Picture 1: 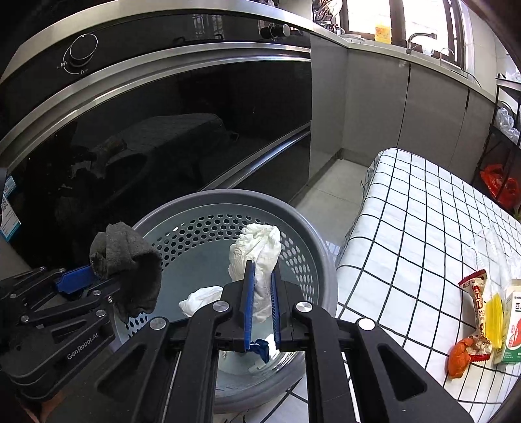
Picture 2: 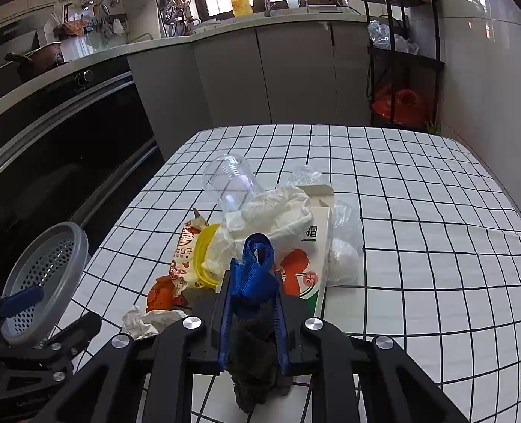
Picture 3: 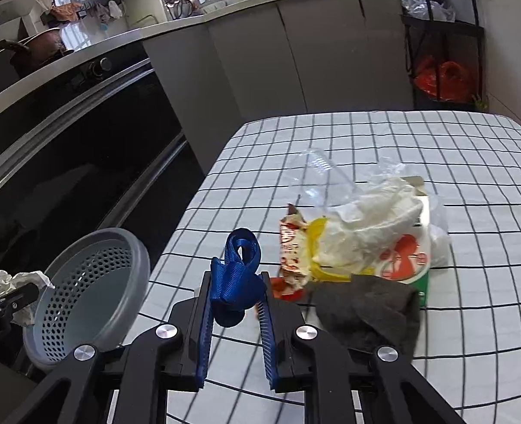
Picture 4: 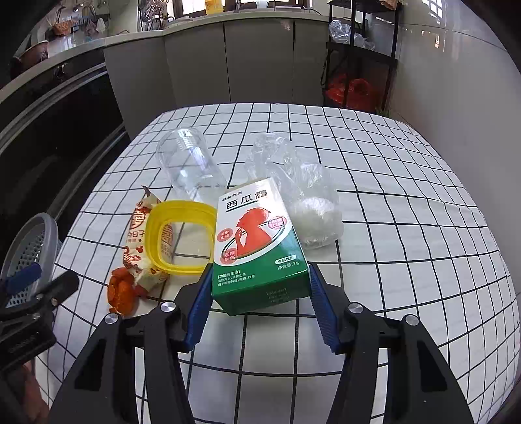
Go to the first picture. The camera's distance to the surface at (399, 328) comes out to 142 millimeters.
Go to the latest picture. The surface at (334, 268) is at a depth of 165 millimeters.
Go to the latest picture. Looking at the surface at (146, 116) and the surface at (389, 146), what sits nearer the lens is the surface at (389, 146).
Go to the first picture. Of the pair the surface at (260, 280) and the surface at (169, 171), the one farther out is the surface at (169, 171).
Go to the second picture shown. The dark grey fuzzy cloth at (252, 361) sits 119 millimeters from the camera.
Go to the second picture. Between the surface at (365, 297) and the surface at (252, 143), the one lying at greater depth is the surface at (252, 143).
